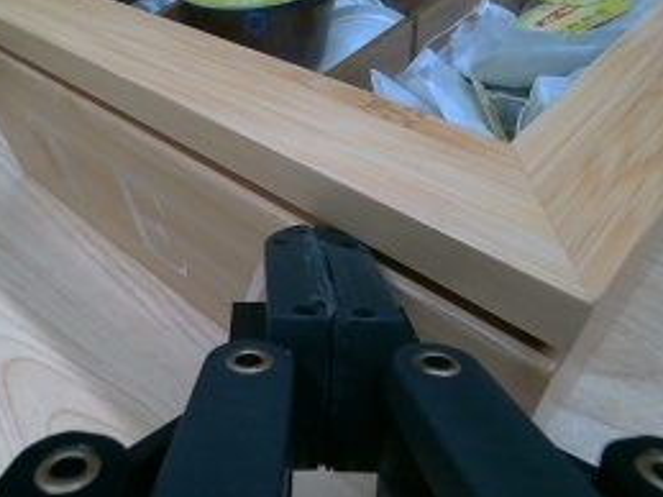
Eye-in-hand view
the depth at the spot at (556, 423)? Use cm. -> 15.7 cm
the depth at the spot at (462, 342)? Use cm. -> 9.3 cm
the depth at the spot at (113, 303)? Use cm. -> 19.1 cm
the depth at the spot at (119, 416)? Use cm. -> 16.2 cm
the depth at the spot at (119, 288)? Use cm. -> 19.5 cm
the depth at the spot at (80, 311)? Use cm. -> 18.9 cm
